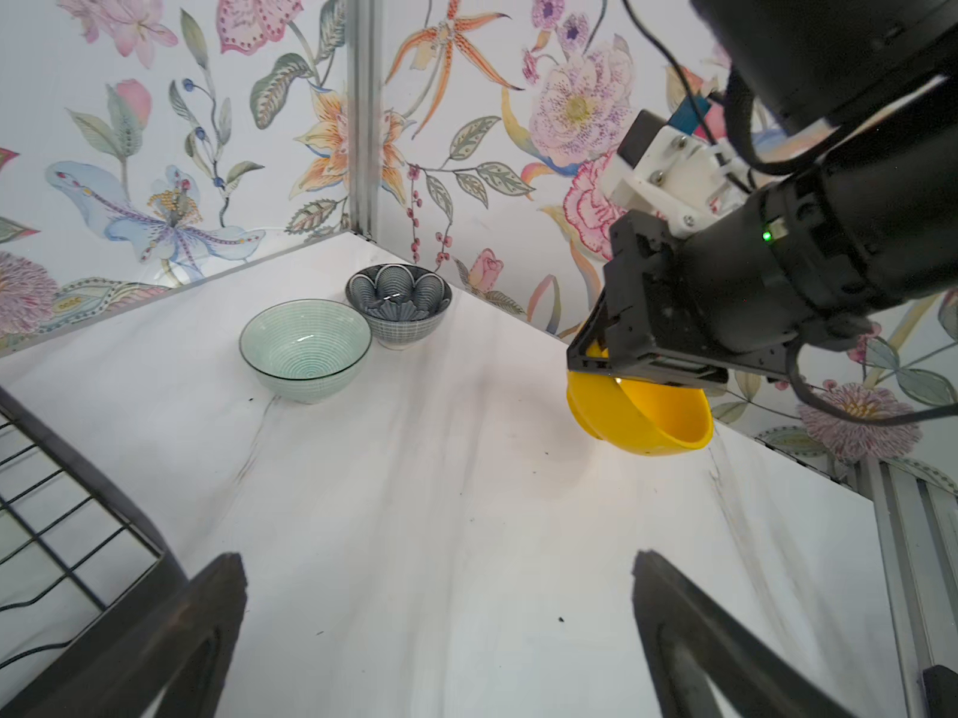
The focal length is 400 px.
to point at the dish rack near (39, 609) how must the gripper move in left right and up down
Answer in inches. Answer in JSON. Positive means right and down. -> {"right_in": -8.5, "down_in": 5.1}
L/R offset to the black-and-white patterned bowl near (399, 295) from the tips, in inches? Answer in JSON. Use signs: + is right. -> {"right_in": -1.7}
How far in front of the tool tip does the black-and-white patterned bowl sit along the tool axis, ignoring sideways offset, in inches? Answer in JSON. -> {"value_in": 15.9}
